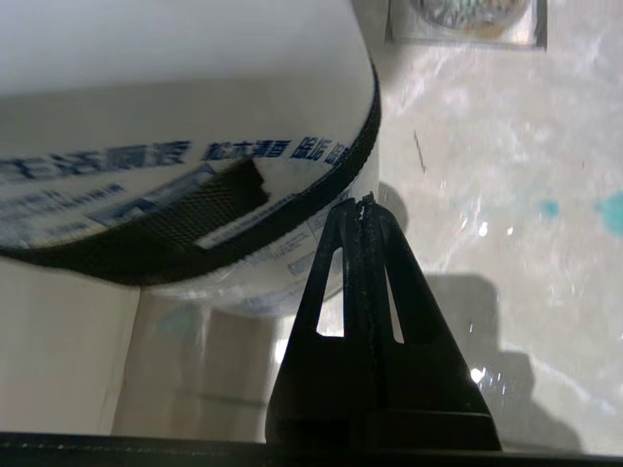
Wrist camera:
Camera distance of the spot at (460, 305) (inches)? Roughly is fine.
10

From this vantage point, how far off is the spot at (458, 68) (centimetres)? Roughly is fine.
28

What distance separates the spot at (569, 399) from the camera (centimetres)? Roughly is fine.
22

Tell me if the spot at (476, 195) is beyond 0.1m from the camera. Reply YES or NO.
YES

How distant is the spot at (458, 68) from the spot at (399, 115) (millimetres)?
54

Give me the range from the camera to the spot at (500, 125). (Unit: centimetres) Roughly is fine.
27

